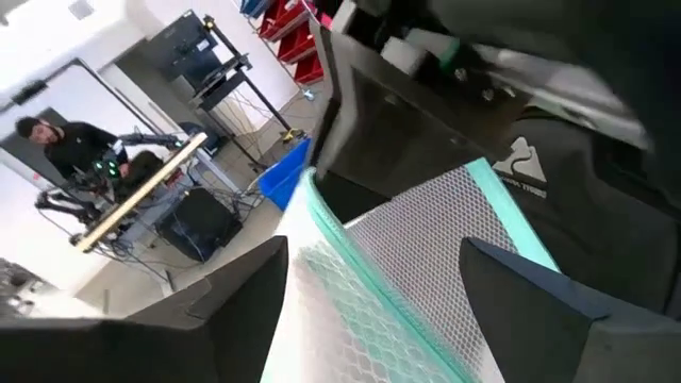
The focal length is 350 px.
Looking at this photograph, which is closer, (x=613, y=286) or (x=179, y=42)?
(x=613, y=286)

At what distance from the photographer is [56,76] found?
3.265 meters

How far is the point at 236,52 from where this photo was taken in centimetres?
292.8

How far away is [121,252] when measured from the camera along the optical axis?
8.903ft

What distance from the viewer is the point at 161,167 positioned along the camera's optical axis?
2635 mm

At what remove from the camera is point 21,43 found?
10.546 ft

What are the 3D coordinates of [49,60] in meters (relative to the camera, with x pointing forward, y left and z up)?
(3.287, 2.840, 1.300)

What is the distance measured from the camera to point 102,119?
11.499ft

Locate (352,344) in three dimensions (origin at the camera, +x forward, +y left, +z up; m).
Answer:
(0.111, -0.003, -0.048)

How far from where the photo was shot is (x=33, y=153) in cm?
303.2

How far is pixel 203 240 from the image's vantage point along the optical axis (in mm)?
2842

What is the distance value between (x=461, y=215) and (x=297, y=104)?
14.327ft

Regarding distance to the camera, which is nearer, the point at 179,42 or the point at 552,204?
the point at 552,204

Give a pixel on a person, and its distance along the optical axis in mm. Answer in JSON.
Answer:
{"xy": [64, 149], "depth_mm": 2771}

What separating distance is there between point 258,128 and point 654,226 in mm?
3948

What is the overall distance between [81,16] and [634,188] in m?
4.613

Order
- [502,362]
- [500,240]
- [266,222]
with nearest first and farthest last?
1. [502,362]
2. [500,240]
3. [266,222]

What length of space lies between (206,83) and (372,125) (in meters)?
3.182
